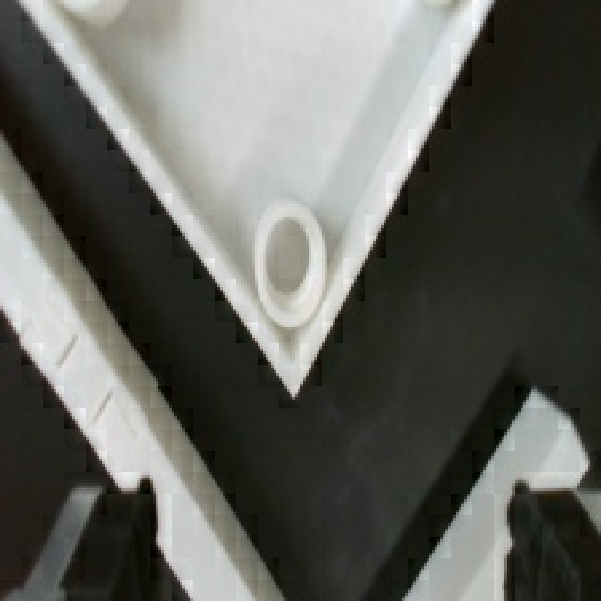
I want to know how far the point at (x=68, y=105) is from the camera. Use cm. Digits only.

19.3

How far away from the viewer does the point at (x=167, y=427) sit? Use cm. Digits only.

20.3

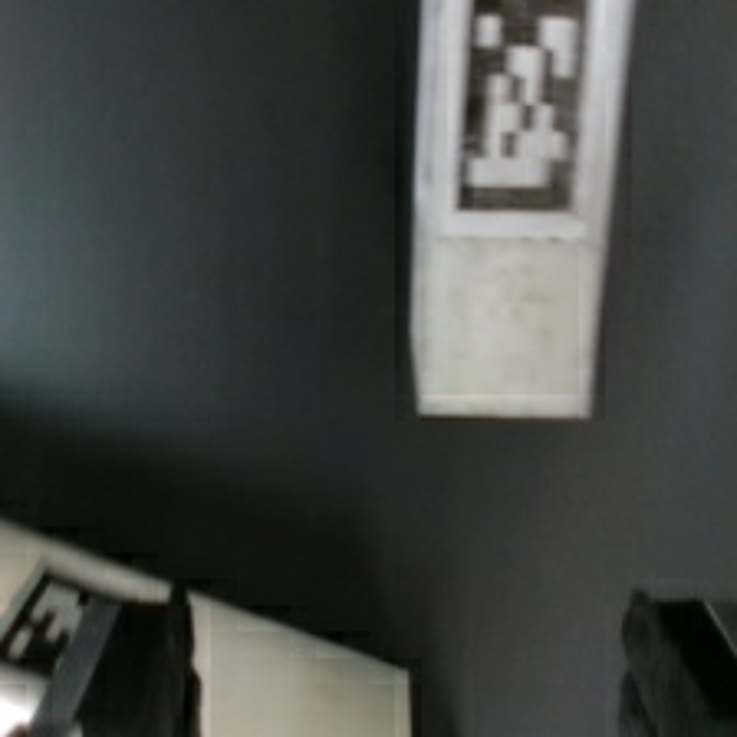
I want to know how far the point at (x=41, y=419) is from the camera. Use cm. Digits only.

12.5

How far away from the viewer does the point at (x=695, y=383) sit? Use cm. Digits only.

12.4

